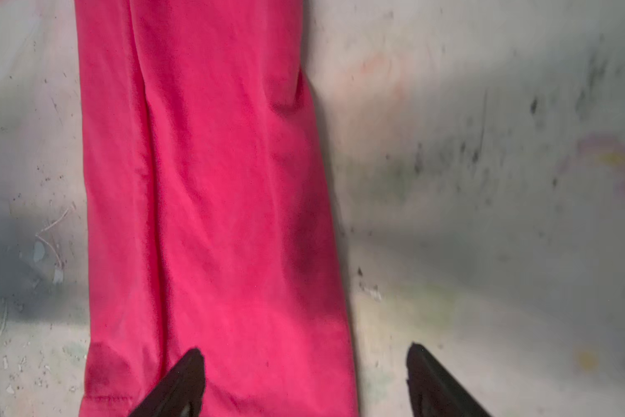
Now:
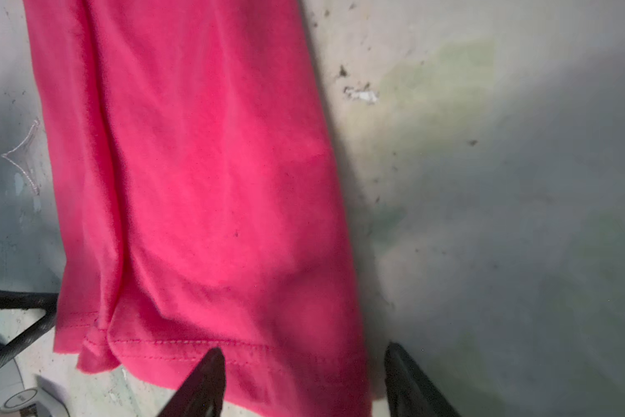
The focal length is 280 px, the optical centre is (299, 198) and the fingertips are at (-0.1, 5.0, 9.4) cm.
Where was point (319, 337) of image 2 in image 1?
out of view
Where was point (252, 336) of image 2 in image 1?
out of view
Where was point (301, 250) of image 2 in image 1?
[320, 392]
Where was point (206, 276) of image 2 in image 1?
[235, 388]
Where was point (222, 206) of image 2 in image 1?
[256, 338]
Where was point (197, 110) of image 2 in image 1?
[245, 264]
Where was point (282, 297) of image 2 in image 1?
out of view
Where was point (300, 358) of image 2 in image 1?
out of view
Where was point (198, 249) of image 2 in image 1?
[230, 364]
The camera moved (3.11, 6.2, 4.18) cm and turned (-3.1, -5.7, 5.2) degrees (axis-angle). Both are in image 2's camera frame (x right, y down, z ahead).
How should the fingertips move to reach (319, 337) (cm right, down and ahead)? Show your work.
Same point in image 1: out of view, so can't triangulate
Estimated depth ≈ 9.7 cm
Right of the camera ≈ 0.7 cm
Down from the camera ≈ 4.5 cm
Offset = (right, down, depth) - fingertips = (0.7, 4.5, 9.7) - (-0.1, 5.0, 9.4) = (0.8, -0.5, 0.3) cm
Would closing now pinch that exact spot? yes
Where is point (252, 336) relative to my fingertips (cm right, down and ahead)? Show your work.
Same point in image 1: out of view, so can't triangulate
Estimated depth ≈ 11.0 cm
Right of the camera ≈ -1.9 cm
Down from the camera ≈ 5.1 cm
Offset = (right, down, depth) - fingertips = (-1.9, 5.1, 11.0) - (-0.1, 5.0, 9.4) = (-1.8, 0.1, 1.6) cm
Would closing now pinch that exact spot? maybe
